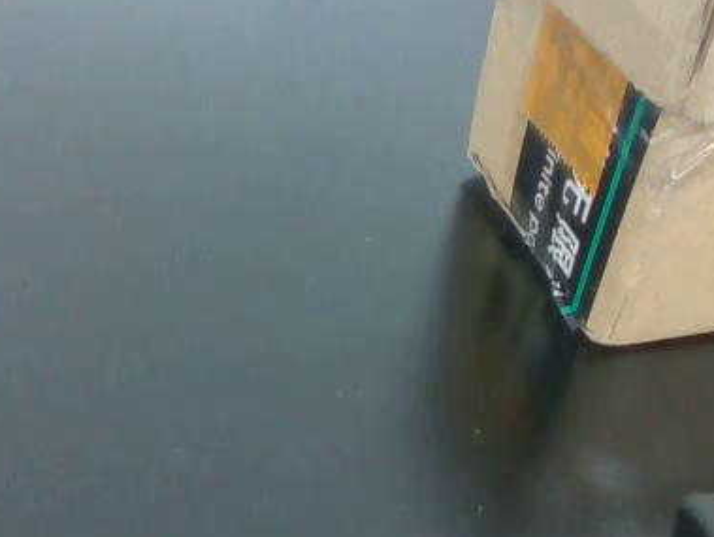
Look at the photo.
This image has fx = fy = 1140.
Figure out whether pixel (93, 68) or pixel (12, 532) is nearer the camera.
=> pixel (12, 532)
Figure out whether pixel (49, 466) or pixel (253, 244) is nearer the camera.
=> pixel (49, 466)
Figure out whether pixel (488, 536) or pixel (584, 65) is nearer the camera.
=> pixel (488, 536)
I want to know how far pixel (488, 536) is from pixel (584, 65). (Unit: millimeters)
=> 138
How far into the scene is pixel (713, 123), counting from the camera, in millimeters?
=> 297
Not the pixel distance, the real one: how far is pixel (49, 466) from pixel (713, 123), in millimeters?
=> 189
